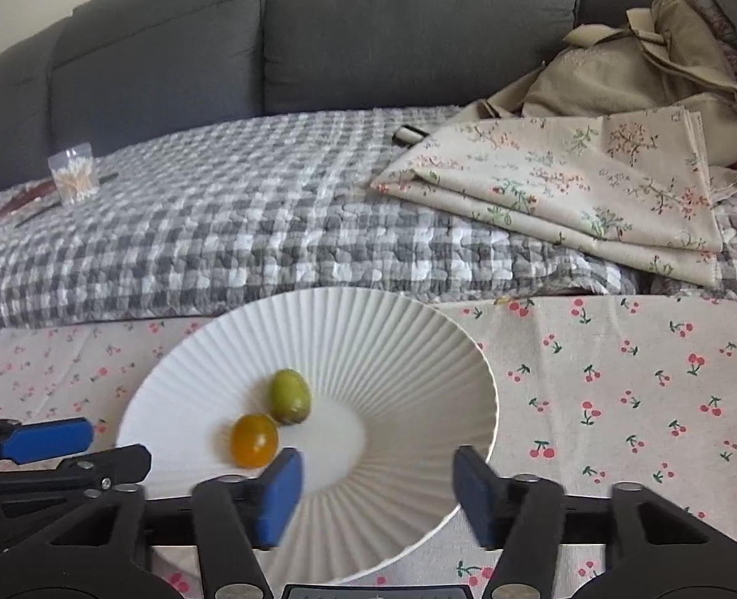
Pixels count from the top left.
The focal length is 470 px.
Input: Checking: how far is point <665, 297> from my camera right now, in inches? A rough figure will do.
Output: around 12 in
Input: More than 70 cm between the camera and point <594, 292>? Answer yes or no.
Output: no
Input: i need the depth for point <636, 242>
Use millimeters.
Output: around 336 mm
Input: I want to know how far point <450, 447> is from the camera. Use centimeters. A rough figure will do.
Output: around 22 cm
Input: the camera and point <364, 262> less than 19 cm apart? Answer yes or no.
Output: no
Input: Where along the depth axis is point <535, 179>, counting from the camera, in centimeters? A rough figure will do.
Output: around 40 cm
